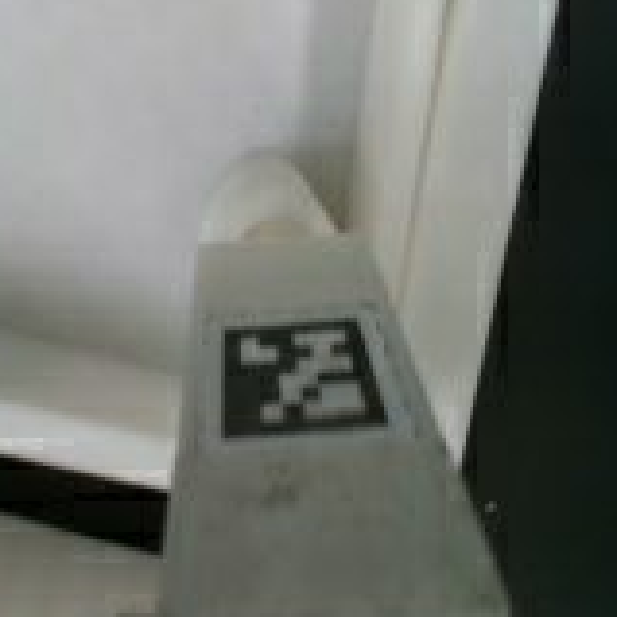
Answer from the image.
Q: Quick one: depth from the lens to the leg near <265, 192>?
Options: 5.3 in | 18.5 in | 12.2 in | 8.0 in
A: 5.3 in
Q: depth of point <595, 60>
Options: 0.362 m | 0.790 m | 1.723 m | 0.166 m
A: 0.166 m
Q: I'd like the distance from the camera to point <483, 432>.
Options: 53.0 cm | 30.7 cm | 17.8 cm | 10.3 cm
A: 17.8 cm
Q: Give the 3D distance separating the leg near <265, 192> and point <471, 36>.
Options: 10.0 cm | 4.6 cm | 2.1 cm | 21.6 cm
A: 4.6 cm
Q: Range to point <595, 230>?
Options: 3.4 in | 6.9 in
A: 6.9 in
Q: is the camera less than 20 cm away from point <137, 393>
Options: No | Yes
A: Yes
